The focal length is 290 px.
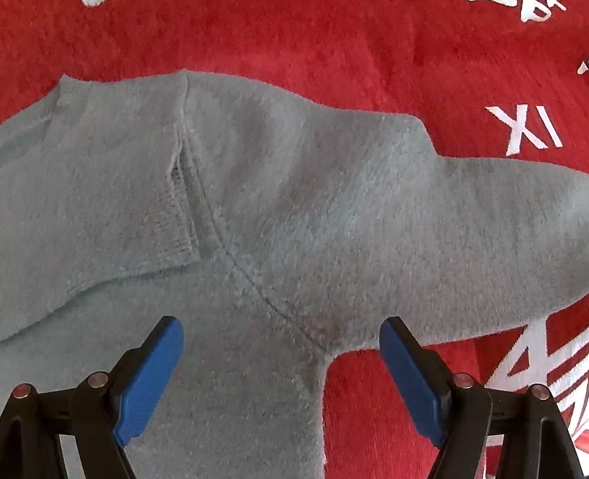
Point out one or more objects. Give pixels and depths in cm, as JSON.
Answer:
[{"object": "red blanket", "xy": [278, 10], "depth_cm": 16.7}, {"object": "grey sweater", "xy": [193, 259], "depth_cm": 14.9}]

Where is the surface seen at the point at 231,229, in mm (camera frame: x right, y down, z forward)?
(-33, -5, 153)

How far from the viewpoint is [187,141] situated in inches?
6.46

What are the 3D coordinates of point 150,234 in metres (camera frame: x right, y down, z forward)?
(-0.080, -0.003, 0.150)

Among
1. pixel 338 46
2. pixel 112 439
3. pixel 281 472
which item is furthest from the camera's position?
pixel 338 46

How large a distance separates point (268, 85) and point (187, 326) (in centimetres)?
16.0

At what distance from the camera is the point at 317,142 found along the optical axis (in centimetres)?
16.9

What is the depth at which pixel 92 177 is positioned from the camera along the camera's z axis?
155 millimetres

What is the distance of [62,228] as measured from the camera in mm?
145

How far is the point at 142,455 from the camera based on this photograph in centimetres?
12.0

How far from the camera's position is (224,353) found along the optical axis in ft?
0.454

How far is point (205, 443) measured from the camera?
126 mm

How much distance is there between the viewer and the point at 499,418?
0.057 meters

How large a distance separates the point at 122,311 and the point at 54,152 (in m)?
0.137

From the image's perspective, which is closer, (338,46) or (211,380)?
(211,380)

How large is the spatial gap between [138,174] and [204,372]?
0.122 meters

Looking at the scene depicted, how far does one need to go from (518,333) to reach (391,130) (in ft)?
0.616
